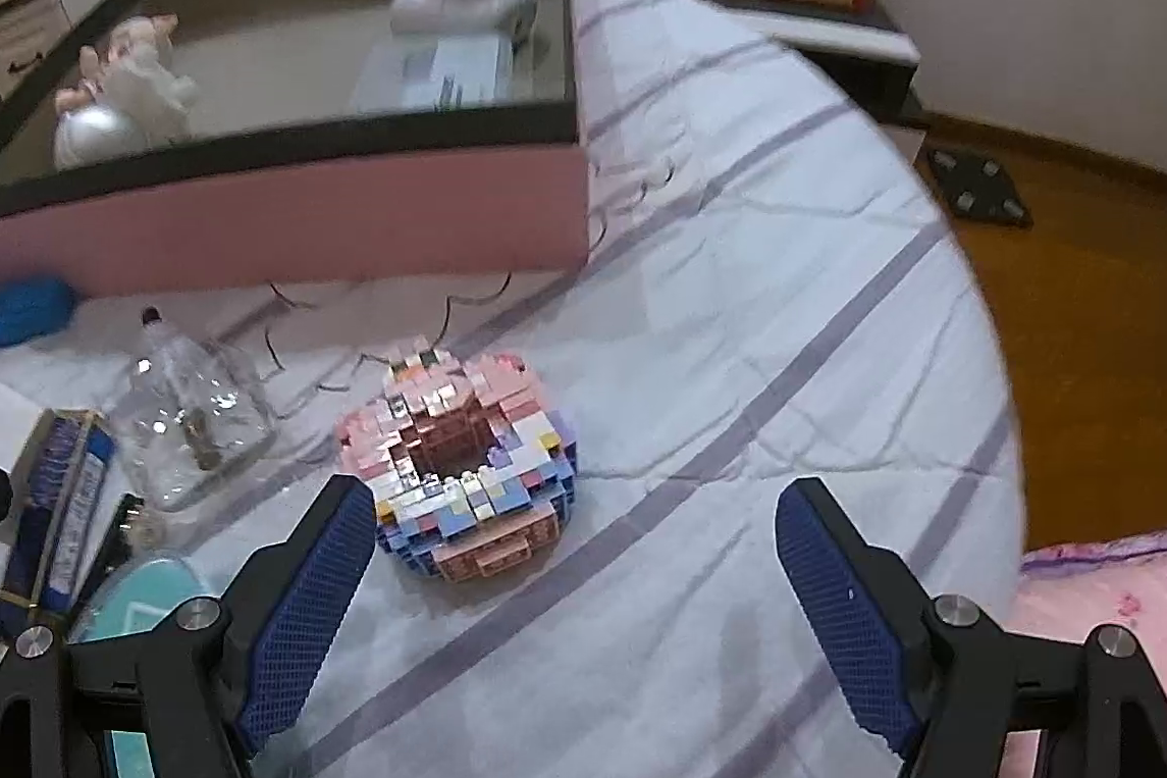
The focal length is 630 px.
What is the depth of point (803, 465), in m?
0.123
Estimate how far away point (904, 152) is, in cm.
86.8
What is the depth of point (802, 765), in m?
0.086
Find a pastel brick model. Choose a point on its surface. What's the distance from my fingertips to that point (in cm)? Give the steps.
Where the fingertips would meet: at (576, 497), depth: about 12.9 cm
Pastel brick model: at (468, 460), depth: about 11.0 cm
Forward = object depth - fingertip depth = 11.0 - 12.9 = -1.9 cm
Right of the fingertips: about -2.0 cm
Down from the fingertips: about -1.2 cm
Total distance = sqrt(forward^2 + right^2 + down^2) = sqrt((-1.9)^2 + (-2.0)^2 + (-1.2)^2) = 3.0 cm
